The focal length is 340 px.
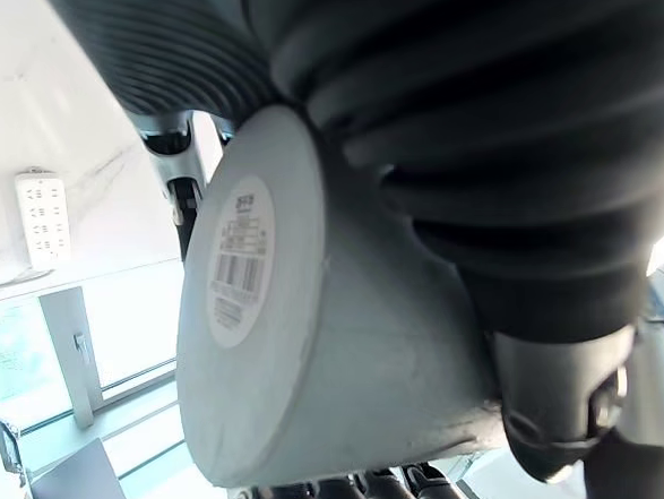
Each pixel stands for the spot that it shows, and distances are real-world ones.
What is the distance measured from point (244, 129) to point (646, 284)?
0.093 m

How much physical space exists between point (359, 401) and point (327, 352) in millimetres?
13

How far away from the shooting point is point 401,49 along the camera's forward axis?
1.89 inches

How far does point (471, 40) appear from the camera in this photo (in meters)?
0.045

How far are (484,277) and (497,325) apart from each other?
0.013 meters

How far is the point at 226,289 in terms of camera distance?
8.7cm

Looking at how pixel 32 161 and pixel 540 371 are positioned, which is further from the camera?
pixel 32 161

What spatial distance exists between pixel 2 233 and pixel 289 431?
85.6cm

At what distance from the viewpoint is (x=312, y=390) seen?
63 mm

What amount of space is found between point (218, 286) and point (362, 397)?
1.81 inches

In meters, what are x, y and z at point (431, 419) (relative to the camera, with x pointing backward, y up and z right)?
(-0.077, -0.039, 0.023)

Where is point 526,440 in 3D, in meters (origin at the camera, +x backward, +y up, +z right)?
(-0.075, -0.043, 0.043)

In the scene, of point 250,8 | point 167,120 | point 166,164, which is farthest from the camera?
point 166,164

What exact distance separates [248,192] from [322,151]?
27 millimetres

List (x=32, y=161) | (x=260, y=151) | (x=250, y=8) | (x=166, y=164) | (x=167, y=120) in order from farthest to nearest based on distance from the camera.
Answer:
(x=32, y=161)
(x=166, y=164)
(x=167, y=120)
(x=260, y=151)
(x=250, y=8)

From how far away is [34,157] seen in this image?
0.604 m

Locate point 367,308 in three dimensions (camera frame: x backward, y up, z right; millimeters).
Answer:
(-67, -11, 7)

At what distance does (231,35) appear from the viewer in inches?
2.58

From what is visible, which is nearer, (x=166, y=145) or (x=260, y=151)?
(x=260, y=151)

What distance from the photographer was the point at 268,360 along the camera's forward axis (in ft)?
0.227

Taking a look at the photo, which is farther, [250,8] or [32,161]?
[32,161]

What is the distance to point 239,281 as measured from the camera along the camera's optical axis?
0.082 m

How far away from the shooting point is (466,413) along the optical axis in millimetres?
81
